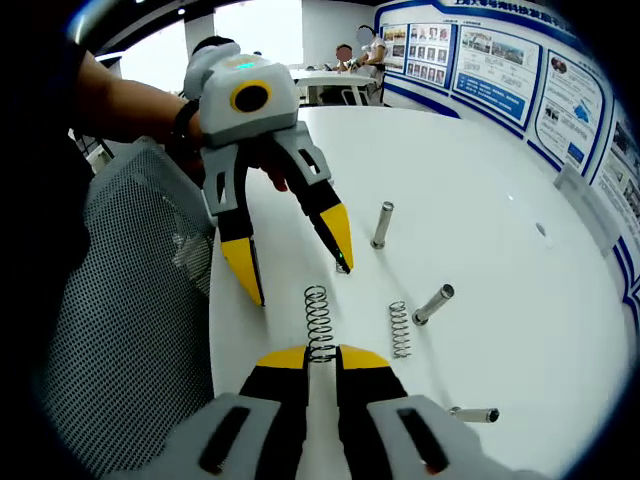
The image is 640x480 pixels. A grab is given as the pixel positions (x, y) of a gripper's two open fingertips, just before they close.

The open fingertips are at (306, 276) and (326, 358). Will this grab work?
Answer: Yes

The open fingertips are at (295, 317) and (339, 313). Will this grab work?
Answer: Yes

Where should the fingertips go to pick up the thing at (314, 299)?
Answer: [[293, 317], [340, 311]]

